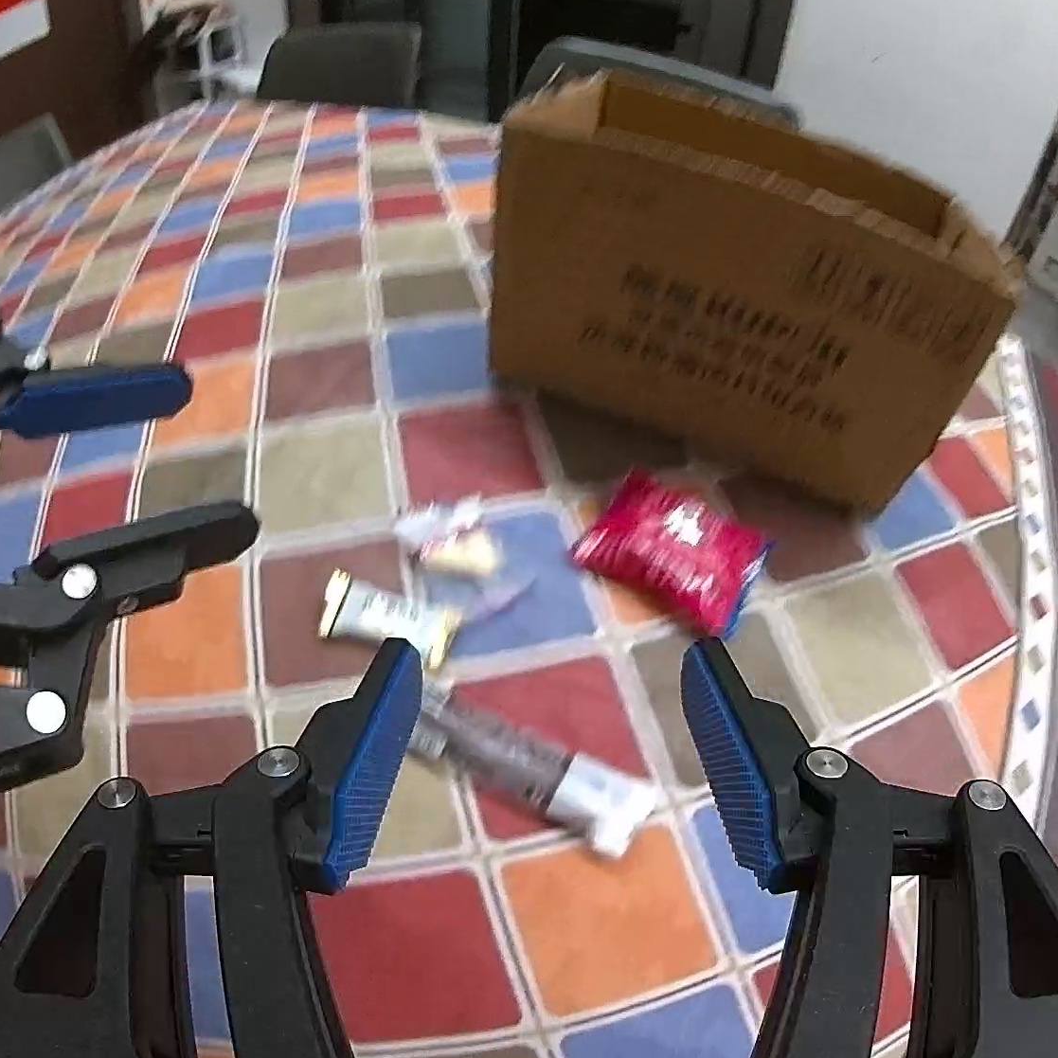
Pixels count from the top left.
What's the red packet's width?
roughly 50 millimetres

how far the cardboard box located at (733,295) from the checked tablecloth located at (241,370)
They're about 285 millimetres apart.

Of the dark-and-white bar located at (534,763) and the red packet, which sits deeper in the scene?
Farther: the red packet

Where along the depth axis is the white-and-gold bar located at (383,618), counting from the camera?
About 225 millimetres from the camera.

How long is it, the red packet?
Approximately 76 millimetres.

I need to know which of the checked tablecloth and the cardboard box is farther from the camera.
I think the checked tablecloth.

